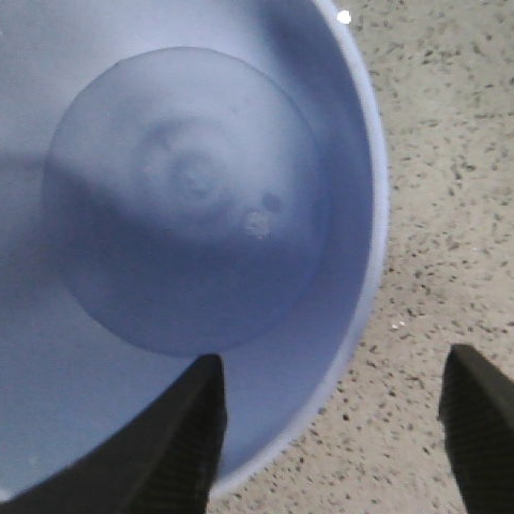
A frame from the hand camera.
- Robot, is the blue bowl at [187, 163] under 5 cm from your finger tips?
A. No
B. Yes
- A.
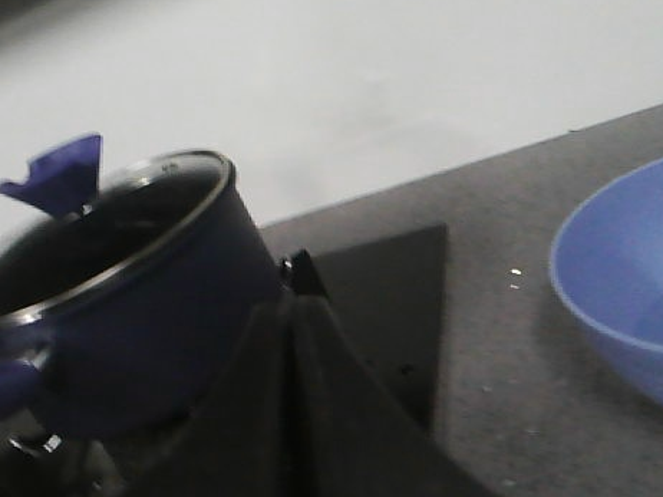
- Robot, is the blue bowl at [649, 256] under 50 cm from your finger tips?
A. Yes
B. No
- A.
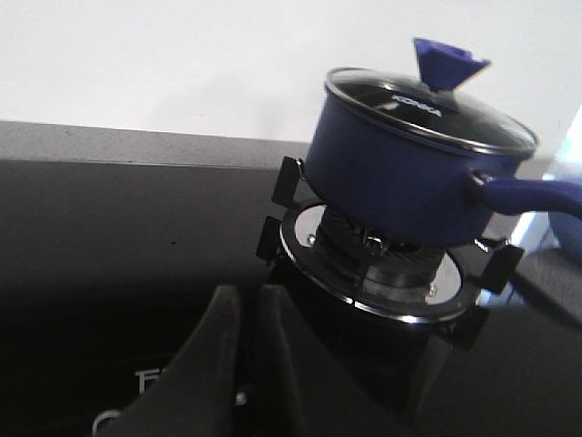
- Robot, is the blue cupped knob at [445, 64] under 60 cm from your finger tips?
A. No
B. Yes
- B.
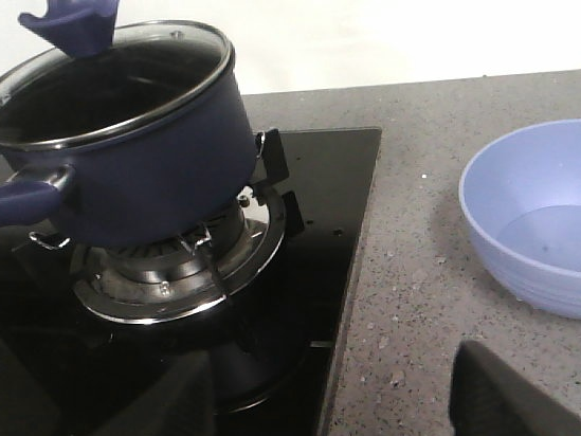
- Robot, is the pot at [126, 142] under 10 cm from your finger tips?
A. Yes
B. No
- B.
